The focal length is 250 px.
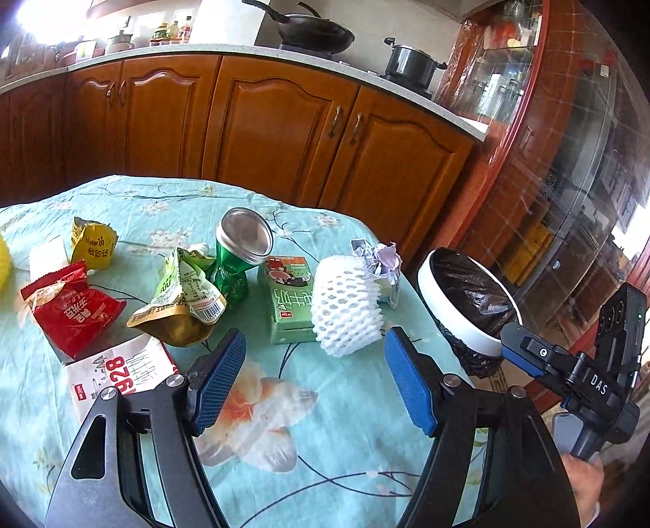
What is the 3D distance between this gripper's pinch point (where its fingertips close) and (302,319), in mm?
65

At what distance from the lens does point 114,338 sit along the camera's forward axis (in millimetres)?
153

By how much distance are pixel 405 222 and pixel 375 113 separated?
43.2 cm

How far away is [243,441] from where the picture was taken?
0.445ft

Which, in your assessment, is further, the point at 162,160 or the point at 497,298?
the point at 162,160

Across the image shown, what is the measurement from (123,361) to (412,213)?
956 mm

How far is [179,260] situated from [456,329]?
0.312 meters

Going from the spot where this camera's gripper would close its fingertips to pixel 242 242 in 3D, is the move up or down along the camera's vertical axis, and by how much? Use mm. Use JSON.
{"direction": "up", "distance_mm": 53}

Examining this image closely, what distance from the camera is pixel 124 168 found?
2.567 feet

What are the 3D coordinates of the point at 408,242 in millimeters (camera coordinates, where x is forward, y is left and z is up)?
(973, -388, 102)

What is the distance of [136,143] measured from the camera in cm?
72.0

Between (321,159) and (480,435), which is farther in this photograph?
(321,159)

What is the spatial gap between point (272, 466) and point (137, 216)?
12.87 inches

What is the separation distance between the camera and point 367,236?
0.391 meters

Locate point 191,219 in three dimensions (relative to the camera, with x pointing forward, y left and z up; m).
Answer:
(0.302, 0.162, 0.063)

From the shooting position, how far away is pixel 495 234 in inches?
24.48

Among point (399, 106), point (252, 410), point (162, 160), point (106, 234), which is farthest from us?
point (162, 160)

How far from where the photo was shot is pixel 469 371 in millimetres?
269

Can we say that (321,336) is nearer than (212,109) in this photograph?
Yes

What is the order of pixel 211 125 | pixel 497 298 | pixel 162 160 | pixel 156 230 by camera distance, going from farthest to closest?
pixel 162 160
pixel 211 125
pixel 497 298
pixel 156 230

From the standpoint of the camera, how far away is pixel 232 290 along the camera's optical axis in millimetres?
203

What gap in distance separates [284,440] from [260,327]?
101mm

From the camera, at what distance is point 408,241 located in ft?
3.182

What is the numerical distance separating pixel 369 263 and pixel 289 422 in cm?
16.7

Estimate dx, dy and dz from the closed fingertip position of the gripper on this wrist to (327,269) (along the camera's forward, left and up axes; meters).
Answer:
(0.063, -0.011, 0.033)

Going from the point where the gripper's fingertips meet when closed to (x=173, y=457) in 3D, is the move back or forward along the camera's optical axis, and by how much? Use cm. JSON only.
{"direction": "back", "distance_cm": 8.8}

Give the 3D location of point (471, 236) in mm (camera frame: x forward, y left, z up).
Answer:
(741, -549, 105)
